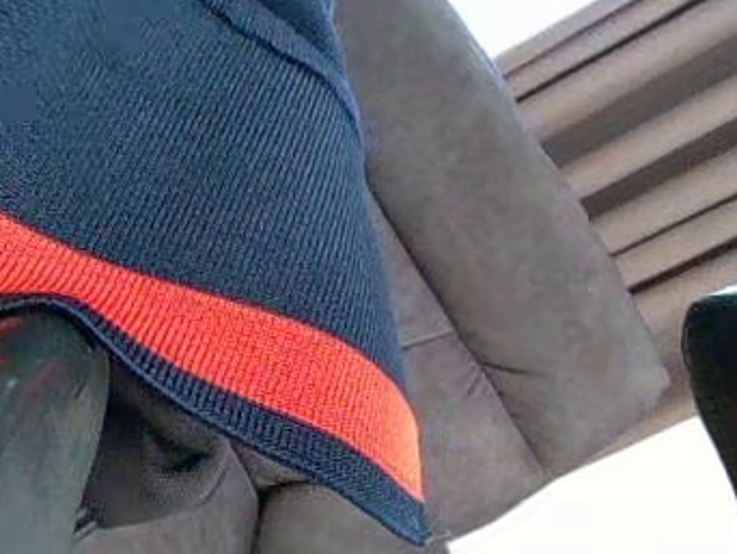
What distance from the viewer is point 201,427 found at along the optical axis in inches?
4.01

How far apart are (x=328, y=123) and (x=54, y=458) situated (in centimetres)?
7.0

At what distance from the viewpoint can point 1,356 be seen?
7.1 centimetres

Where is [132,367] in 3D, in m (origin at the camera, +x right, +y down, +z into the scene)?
(-0.026, 0.010, 0.093)

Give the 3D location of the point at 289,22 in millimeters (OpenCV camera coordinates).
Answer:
(-12, -38, 133)

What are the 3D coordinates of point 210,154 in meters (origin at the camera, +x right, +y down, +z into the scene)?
(-0.021, -0.016, 0.112)

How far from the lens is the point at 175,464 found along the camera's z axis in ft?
0.391

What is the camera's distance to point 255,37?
12.5 centimetres

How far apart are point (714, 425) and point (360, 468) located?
0.039m

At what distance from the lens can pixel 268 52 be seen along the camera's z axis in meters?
0.126

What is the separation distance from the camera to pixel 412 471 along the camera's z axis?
0.360 feet

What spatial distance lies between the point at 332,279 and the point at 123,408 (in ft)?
0.103

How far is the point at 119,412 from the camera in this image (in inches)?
4.06

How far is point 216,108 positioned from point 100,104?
0.017m

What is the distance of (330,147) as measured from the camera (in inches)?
4.94

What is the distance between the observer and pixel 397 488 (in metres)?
0.105

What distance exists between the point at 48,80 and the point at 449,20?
0.926 meters
